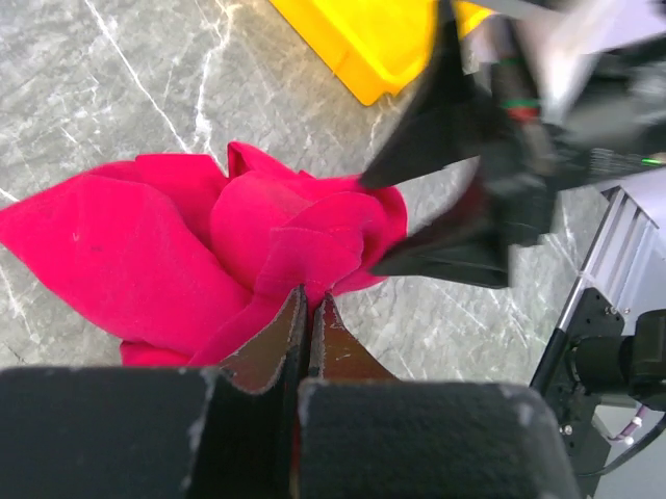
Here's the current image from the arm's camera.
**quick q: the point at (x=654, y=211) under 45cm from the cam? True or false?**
false

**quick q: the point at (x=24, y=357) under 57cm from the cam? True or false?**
true

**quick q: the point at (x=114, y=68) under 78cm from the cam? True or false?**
true

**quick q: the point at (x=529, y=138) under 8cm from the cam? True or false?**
false

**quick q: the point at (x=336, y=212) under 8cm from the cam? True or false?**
false

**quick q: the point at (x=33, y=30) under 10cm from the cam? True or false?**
false

